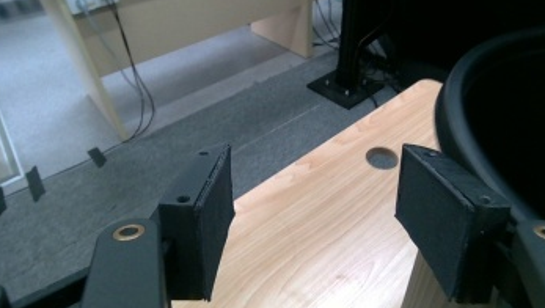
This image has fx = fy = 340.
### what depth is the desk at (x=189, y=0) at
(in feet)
4.9

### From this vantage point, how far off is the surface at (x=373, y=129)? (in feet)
1.9

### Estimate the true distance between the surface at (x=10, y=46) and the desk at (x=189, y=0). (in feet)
6.1

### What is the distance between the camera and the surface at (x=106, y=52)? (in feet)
4.5

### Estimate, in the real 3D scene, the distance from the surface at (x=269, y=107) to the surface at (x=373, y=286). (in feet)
4.7

